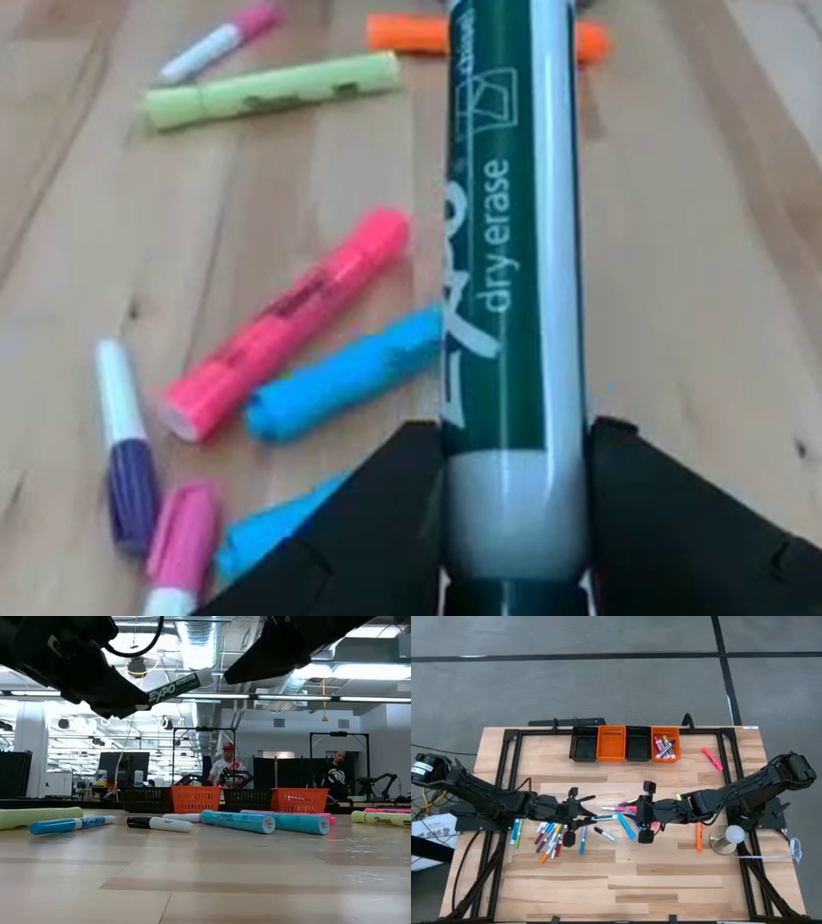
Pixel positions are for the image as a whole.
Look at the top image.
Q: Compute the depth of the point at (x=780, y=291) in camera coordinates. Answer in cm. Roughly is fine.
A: 34 cm
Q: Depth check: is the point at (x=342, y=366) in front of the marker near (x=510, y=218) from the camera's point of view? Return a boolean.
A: False
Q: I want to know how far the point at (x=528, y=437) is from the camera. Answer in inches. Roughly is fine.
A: 4 in
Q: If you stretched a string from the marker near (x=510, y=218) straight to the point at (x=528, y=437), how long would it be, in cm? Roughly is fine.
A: 3 cm
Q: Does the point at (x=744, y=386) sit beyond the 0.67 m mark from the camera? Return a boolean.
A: False
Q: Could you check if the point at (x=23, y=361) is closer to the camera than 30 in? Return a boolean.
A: True
